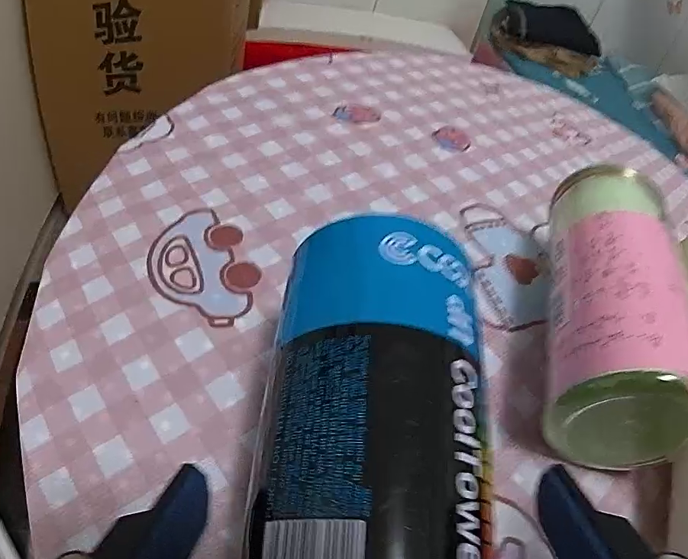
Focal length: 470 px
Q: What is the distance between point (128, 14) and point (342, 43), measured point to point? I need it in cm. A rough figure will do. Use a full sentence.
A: The distance of point (128, 14) from point (342, 43) is about 67 centimetres.
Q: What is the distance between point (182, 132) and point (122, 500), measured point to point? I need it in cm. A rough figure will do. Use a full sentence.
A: The distance of point (182, 132) from point (122, 500) is about 21 centimetres.
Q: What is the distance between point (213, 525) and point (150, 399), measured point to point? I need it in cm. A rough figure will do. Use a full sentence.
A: The distance of point (213, 525) from point (150, 399) is about 5 centimetres.
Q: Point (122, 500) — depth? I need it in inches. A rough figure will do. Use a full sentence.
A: Point (122, 500) sits 5 inches from the camera.
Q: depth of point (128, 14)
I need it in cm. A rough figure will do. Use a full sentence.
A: Seen from the camera, point (128, 14) lies at a depth of 74 centimetres.
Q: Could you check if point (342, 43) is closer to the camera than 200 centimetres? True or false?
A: True
